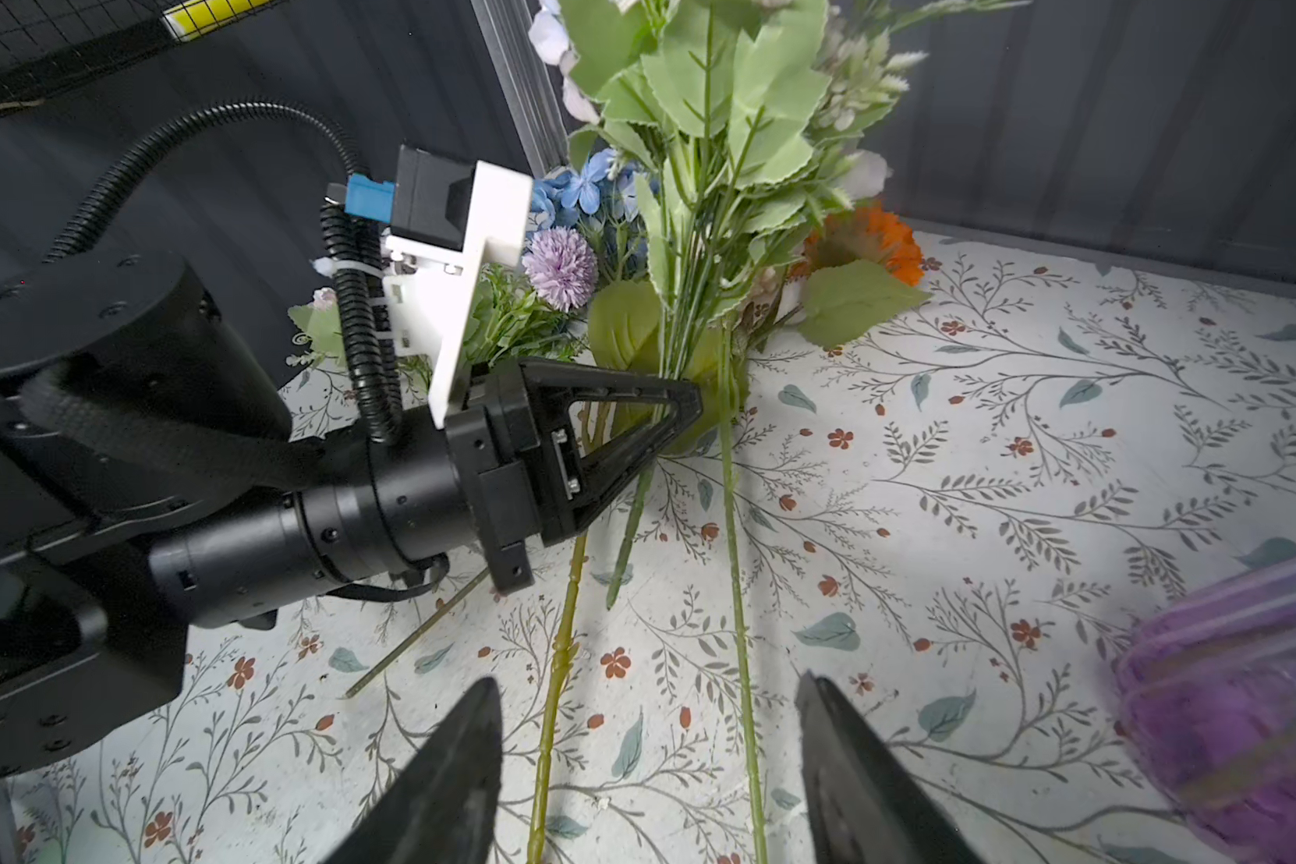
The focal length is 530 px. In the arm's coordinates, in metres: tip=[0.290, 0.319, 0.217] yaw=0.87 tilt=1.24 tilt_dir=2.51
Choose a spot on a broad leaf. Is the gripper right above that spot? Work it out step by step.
Broad leaf: pixel (855, 296)
Going straight down, the gripper lands at: (735, 850)
Error right in the picture: about 0.128 m
Error up in the picture: about 0.298 m
Picture right, in the arm's axes = (cos(yaw), sin(yaw)) = (cos(0.87), sin(0.87)) = (0.645, 0.764)
Picture up, in the arm's axes = (-sin(yaw), cos(yaw)) = (-0.764, 0.645)
Move = error right * picture right + error up * picture up = 0.128 * (0.645, 0.764) + 0.298 * (-0.764, 0.645) = (-0.145, 0.290) m
Goal = tip + move = (0.290, 0.319) + (-0.145, 0.290) = (0.145, 0.609) m
Length of the move = sqrt((-0.145)^2 + 0.290^2) = 0.324 m
Lined up (within 0.02 m)? 0.324 >= 0.02, so no
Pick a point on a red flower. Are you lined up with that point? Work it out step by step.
Red flower: pixel (611, 660)
Going straight down, the gripper lands at: (735, 850)
Error right in the picture: about -0.061 m
Error up in the picture: about 0.082 m
Picture right, in the arm's axes = (cos(yaw), sin(yaw)) = (cos(0.87), sin(0.87)) = (0.645, 0.764)
Picture up, in the arm's axes = (-sin(yaw), cos(yaw)) = (-0.764, 0.645)
Move = error right * picture right + error up * picture up = -0.061 * (0.645, 0.764) + 0.082 * (-0.764, 0.645) = (-0.102, 0.006) m
Goal = tip + move = (0.290, 0.319) + (-0.102, 0.006) = (0.188, 0.325) m
Length of the move = sqrt((-0.102)^2 + 0.006^2) = 0.102 m
Lined up (within 0.02 m)? 0.102 >= 0.02, so no
